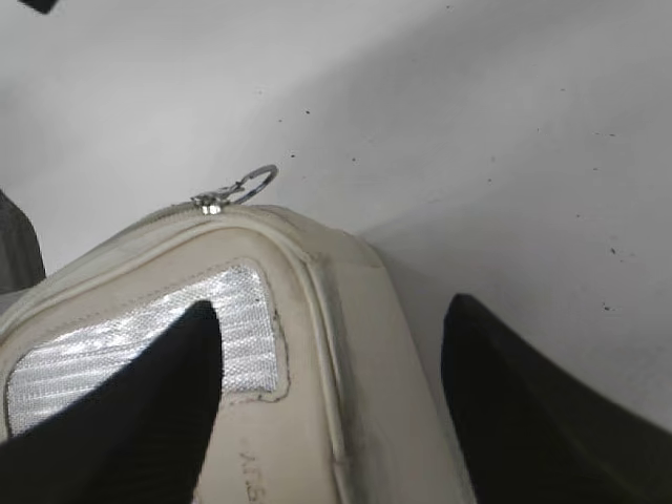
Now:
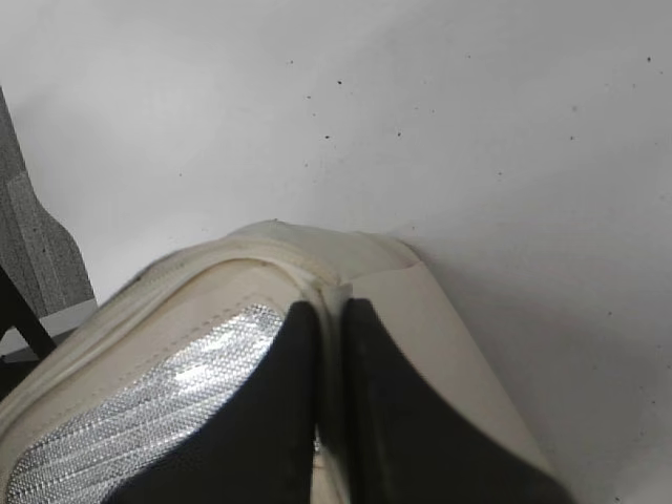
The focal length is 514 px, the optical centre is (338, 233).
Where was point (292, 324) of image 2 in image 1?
on the gripper
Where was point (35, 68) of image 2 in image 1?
[19, 52]
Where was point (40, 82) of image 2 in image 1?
[23, 66]
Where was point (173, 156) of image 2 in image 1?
[154, 152]
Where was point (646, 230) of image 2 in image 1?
[548, 255]
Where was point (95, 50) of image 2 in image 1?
[86, 46]
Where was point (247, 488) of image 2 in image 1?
on the gripper
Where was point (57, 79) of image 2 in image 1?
[42, 65]
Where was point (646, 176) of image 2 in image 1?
[551, 215]
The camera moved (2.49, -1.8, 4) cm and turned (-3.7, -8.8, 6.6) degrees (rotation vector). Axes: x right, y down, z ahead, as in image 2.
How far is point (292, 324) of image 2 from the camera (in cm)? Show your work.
In image 1: it moves with the camera, so can't triangulate
Estimated depth ≈ 10.3 cm
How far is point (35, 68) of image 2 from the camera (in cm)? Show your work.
In image 1: (19, 52)
Lens distortion: small
Without the rotation = (19, 52) rotated by (3.7, 8.8, -6.6) degrees = (95, 62)
Disparity in x = 95 - 35 = 60 px
Pixels from centre = 95 - 338 = -243 px
Depth = (focal length · move right - pixels from centre · move ahead) / disparity = (514 · 2.49 - (-243) · 4) / 60 = (1279.86 - (-972)) / 60 = 2251.86 / 60 = 37.5 cm
